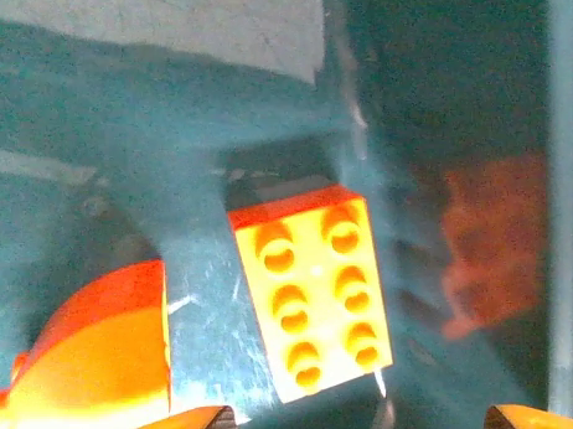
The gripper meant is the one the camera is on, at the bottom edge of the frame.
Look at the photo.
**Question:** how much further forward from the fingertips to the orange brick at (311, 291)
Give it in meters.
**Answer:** Estimated 0.032 m.

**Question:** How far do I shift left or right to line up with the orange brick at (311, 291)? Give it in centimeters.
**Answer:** From here, 1.2 cm left.

